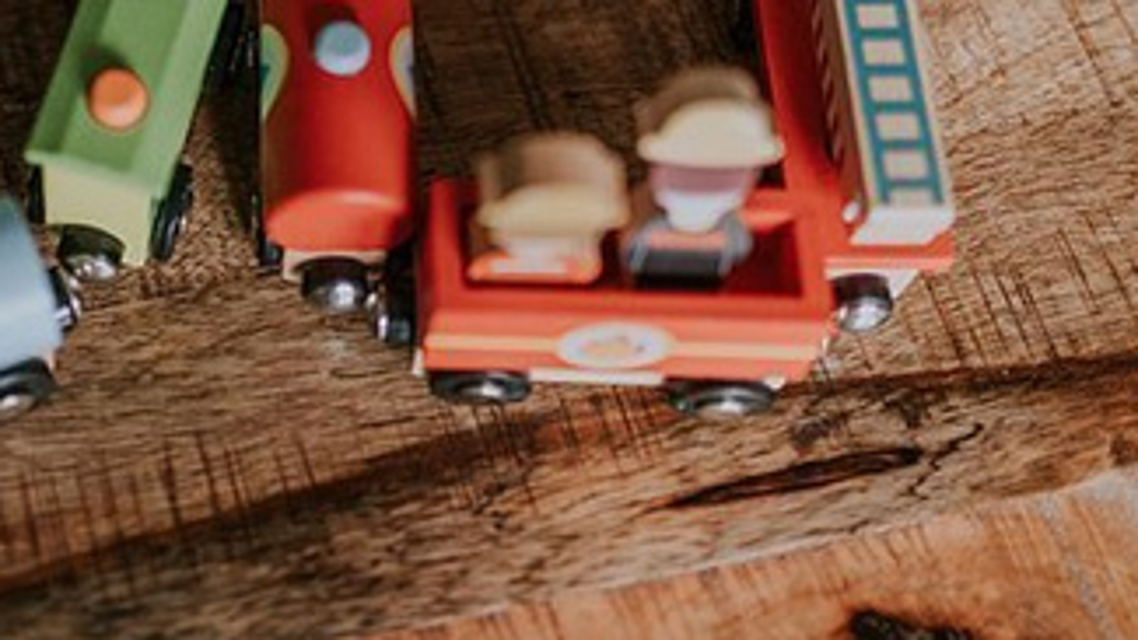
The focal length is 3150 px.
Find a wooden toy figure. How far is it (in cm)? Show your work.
Position in the image: (698, 176)
Edge pixels: (674, 285), (723, 68)
Apparent size = sqrt((723 - 674)^2 + (285 - 68)^2) = 222 px
Physical size ≈ 4.2 cm
Distance = focal length * physical size / apparent size = 3150 * 4.2 / 222 = 59.6 cm
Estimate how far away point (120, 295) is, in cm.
64.7
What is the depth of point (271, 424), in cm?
63.2
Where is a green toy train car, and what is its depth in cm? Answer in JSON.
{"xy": [138, 71], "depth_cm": 62.5}
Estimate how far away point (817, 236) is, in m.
0.625
